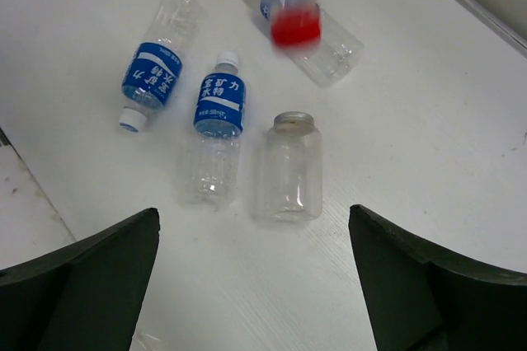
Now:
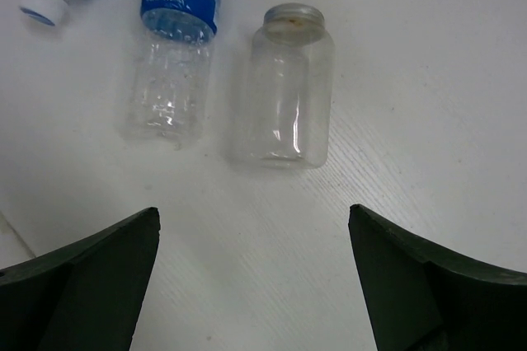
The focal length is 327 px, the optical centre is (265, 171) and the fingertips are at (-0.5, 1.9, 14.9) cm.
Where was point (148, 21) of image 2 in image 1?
[199, 127]
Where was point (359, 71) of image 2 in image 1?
[341, 151]
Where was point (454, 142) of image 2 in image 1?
[419, 199]
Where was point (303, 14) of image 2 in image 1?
[299, 117]
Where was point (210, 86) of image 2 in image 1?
[239, 166]
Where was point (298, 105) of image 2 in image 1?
[300, 176]
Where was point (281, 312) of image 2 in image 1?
[297, 337]
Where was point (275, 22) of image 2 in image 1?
[281, 123]
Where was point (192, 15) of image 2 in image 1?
[228, 121]
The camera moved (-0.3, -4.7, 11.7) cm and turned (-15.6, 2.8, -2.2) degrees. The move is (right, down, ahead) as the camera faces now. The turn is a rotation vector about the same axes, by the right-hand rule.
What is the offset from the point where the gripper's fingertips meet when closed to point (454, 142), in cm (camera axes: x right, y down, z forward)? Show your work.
In image 1: (419, 199)
Lens distortion: small
With the camera's turn undone = (419, 199) rotated by (15.6, -2.8, 2.2) degrees = (402, 115)
Parallax in x = 402 − 454 = -52 px
Pixels from centre = 402 − 265 = 137 px
Depth = (focal length × move right − pixels from centre × move ahead) / parallax = (327 × (-0.3) − 137 × 11.7) / (-52) = (-98.1 − 1602.9) / (-52) = -1701 / (-52) = 32.7 cm
Right of the camera ≈ 19.1 cm
Down from the camera ≈ -2.9 cm
From the fingertips = (right, down, depth) − fingertips = (19.1, -2.9, 32.7) − (-0.5, 1.9, 14.9) = (19.6, -4.8, 17.8) cm
Between the fingers? no
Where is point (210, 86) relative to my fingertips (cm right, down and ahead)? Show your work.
In image 1: (239, 166)
Lens distortion: small
With the camera's turn undone = (239, 166) rotated by (15.6, -2.8, 2.2) degrees = (223, 73)
Parallax in x = 223 − 210 = 13 px
Pixels from centre = 223 − 265 = -42 px
Depth = (focal length × move right − pixels from centre × move ahead) / parallax = (327 × (-0.3) − (-42) × 11.7) / 13 = (-98.1 − (-491.4)) / 13 = 393.3 / 13 = 30.3 cm
Right of the camera = (x − centre x) × depth / focal length = (210 − 265) × 30.3 / 327 = -5.1 cm
Down from the camera = (y − centre y) × depth / focal length = (86 − 171) × 30.3 / 327 = -7.9 cm
From the fingertips = (right, down, depth) − fingertips = (-5.1, -7.9, 30.3) − (-0.5, 1.9, 14.9) = (-4.6, -9.8, 15.4) cm
Between the fingers? no
